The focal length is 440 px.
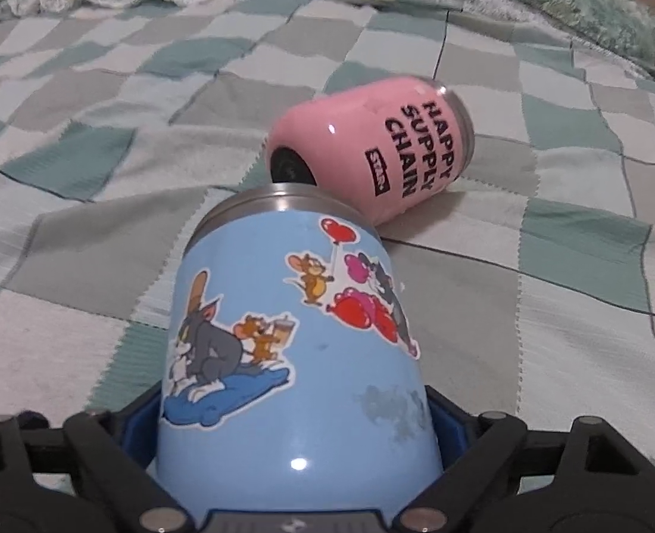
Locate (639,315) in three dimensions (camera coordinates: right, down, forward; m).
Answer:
(0.200, 0.028, 0.230)

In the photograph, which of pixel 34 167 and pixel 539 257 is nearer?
pixel 539 257

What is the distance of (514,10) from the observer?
1.860 ft

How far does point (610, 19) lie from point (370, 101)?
2.211ft

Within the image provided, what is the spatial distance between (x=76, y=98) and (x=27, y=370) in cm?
30.2

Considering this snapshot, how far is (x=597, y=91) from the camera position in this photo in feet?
1.476

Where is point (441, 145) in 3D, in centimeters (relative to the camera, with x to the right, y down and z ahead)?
(6.7, -7.0, 24.5)

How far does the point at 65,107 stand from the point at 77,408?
314 mm

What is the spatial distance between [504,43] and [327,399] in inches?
24.33

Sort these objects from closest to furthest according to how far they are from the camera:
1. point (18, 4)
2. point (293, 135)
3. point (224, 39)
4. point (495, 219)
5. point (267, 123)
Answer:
point (293, 135), point (495, 219), point (267, 123), point (224, 39), point (18, 4)

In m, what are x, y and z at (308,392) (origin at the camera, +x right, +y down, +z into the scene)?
(-0.004, 0.026, 0.090)

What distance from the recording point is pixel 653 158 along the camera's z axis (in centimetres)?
35.0

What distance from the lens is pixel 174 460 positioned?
0.088 m

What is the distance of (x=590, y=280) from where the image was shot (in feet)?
0.814

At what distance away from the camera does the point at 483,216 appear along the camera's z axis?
0.934 feet

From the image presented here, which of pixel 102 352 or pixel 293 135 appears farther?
pixel 293 135

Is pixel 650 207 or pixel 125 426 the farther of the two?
pixel 650 207

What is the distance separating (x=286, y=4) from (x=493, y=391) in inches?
22.60

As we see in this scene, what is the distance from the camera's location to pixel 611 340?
219 millimetres

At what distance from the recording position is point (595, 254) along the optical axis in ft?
0.858

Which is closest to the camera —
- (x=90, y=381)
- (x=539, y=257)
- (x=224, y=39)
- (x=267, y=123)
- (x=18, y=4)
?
(x=90, y=381)

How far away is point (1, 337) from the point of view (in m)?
0.195

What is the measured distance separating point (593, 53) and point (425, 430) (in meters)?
0.705
